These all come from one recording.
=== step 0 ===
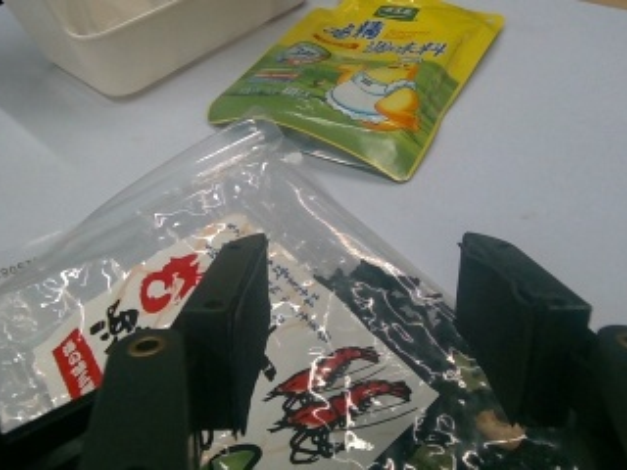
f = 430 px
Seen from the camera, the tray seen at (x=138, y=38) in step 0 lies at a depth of 11.6 in.
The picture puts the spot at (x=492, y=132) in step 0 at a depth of 10.0 in.
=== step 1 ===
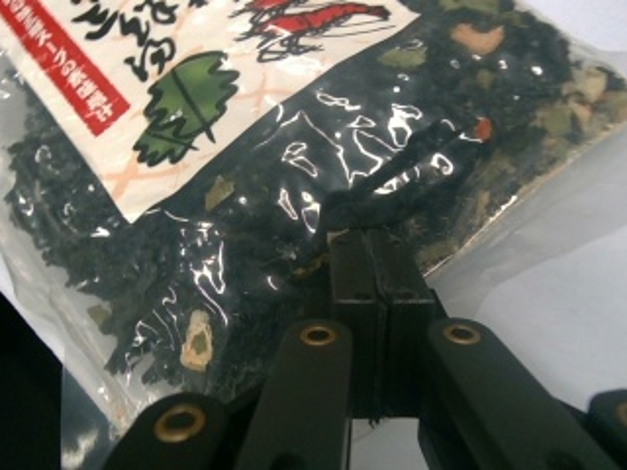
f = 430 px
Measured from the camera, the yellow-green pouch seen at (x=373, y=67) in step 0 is 10.9 in away.
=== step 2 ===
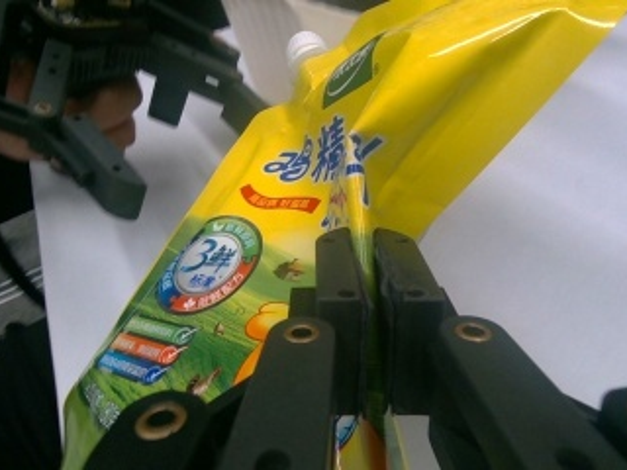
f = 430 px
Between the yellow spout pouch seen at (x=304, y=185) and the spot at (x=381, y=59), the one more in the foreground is the spot at (x=381, y=59).
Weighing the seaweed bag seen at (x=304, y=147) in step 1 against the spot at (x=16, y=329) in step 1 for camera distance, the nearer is the seaweed bag seen at (x=304, y=147) in step 1.
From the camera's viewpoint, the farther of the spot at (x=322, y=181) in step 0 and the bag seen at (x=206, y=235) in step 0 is the spot at (x=322, y=181) in step 0.
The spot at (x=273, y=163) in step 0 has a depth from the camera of 9.8 in.
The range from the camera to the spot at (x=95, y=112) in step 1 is 5.1 in.
